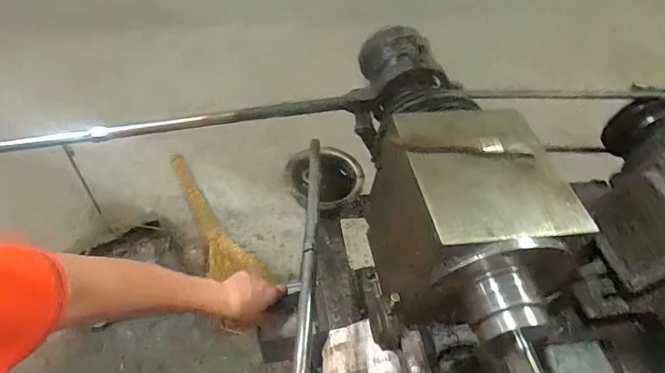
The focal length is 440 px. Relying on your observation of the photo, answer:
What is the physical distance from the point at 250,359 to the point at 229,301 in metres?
0.868

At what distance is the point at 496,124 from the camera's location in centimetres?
49.2

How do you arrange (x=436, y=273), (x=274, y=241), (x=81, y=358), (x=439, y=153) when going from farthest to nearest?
(x=274, y=241) > (x=81, y=358) > (x=439, y=153) > (x=436, y=273)

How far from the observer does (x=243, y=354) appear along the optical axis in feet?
4.466

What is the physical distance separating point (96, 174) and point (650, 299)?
5.459 ft

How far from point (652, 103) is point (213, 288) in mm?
677

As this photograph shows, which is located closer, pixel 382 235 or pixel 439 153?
pixel 439 153

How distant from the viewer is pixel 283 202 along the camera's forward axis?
5.497ft

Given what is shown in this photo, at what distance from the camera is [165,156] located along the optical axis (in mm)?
1724

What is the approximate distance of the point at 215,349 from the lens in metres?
1.365

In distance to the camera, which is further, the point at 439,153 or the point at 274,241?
the point at 274,241

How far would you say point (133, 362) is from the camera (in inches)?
51.60

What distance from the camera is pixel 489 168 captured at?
0.456m

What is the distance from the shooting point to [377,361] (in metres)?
0.581

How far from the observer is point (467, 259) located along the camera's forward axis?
1.320 feet

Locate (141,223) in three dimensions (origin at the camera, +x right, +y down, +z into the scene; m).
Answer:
(-0.652, 0.127, 1.484)

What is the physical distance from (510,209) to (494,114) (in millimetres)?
133

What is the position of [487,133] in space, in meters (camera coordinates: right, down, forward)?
(0.168, -0.057, 0.484)

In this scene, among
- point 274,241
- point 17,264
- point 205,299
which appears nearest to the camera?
point 17,264

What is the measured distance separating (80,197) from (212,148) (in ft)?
1.714

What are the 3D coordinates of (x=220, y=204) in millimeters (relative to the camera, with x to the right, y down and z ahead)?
(-443, 70, 1723)

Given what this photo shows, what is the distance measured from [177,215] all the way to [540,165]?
139.3 cm

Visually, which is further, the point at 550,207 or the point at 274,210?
the point at 274,210
